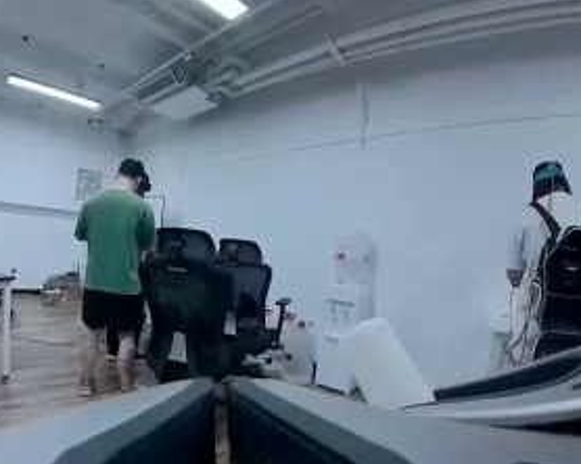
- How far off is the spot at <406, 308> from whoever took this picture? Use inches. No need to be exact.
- Approximately 97 in.
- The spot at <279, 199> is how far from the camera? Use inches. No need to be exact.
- Around 126 in.
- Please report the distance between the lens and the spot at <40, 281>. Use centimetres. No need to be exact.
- Roughly 404 cm from the viewpoint.
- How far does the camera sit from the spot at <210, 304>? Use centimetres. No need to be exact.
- Maybe 148 cm.
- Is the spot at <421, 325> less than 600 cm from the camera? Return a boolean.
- True
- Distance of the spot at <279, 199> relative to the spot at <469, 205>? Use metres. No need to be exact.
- I get 1.71 m.
